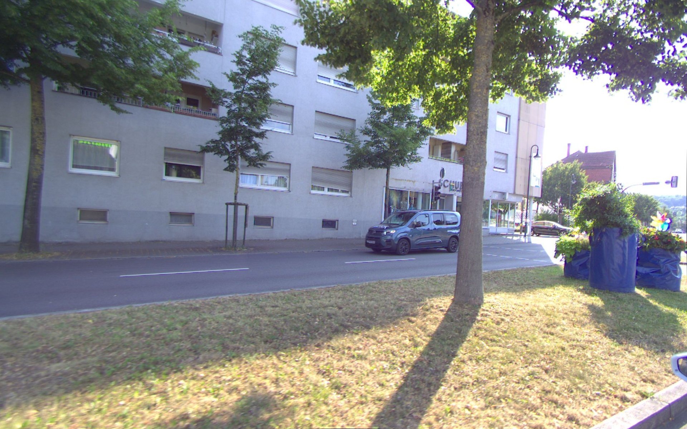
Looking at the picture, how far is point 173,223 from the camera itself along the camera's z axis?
1482 cm

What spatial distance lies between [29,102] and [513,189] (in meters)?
27.8

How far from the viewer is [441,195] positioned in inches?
946

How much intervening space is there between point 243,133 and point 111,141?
211 inches

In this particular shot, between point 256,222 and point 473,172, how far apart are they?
13.2m

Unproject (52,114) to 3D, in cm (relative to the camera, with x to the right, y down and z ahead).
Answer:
(-1047, -350, 1257)

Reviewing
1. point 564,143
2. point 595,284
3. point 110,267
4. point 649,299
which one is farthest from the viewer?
point 564,143

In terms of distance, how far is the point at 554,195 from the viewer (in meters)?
45.2

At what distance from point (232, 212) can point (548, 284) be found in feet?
42.7

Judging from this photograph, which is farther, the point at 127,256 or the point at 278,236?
the point at 278,236

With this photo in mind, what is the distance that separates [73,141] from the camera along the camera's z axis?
1323cm

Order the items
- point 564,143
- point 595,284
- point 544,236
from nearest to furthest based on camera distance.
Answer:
point 595,284, point 544,236, point 564,143

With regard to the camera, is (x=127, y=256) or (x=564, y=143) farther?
(x=564, y=143)

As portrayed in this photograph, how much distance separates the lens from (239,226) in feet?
53.4

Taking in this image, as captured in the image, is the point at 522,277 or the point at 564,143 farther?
the point at 564,143

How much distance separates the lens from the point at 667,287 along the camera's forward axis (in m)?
6.97

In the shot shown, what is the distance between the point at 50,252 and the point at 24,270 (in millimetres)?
3209

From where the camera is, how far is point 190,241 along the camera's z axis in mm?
14567

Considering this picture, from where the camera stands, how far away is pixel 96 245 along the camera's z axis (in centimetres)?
1235

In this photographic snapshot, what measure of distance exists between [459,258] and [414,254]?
814 centimetres

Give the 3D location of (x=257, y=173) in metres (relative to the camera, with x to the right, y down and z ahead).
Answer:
(-4.19, -1.96, 16.69)

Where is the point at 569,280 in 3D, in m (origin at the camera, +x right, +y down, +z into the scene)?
(4.75, 1.30, 7.49)

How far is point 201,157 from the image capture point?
50.2ft
